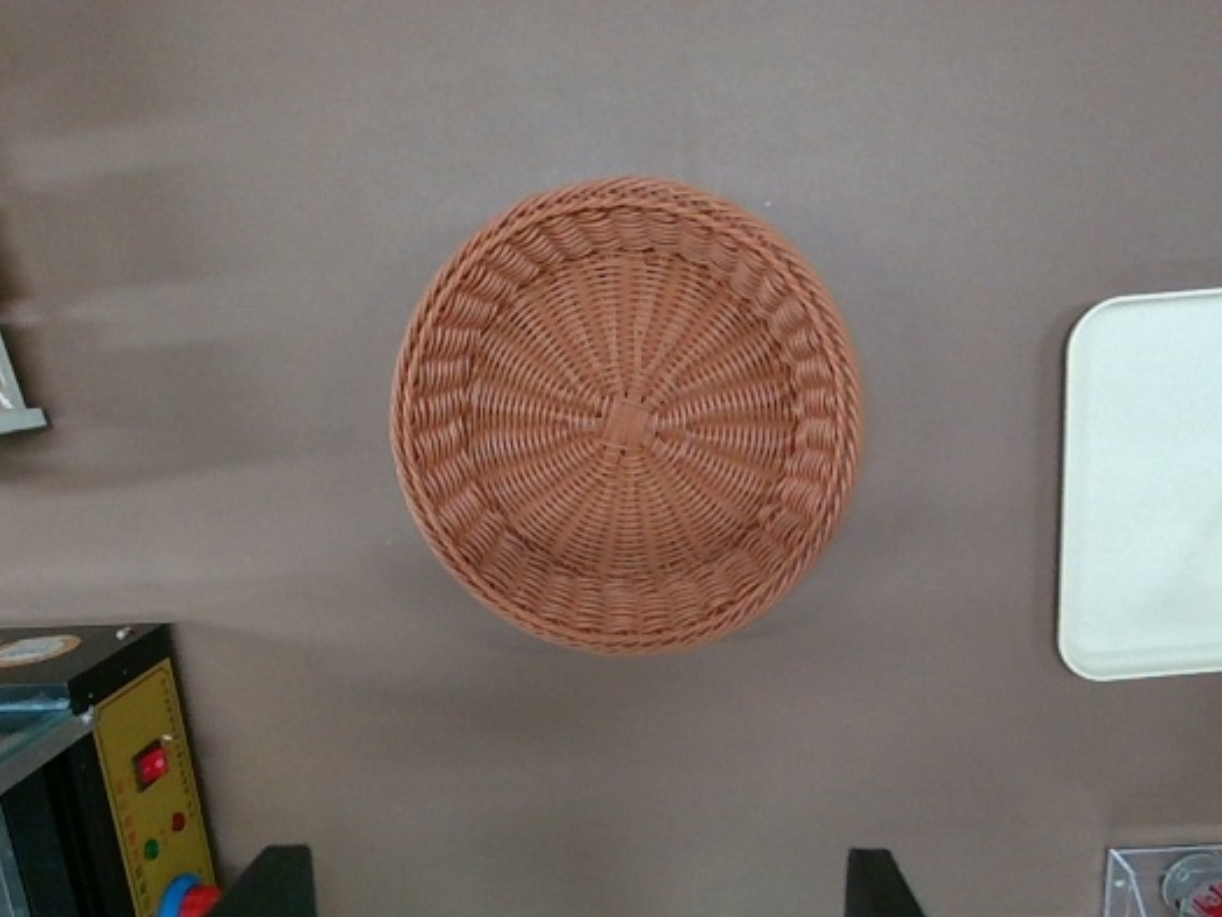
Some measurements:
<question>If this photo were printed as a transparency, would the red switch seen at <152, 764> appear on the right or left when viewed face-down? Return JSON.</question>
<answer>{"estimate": "right"}</answer>
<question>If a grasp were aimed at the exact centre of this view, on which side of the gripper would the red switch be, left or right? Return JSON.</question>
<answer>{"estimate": "left"}</answer>
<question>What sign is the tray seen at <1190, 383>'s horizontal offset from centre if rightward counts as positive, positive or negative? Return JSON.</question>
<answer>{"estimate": "positive"}</answer>
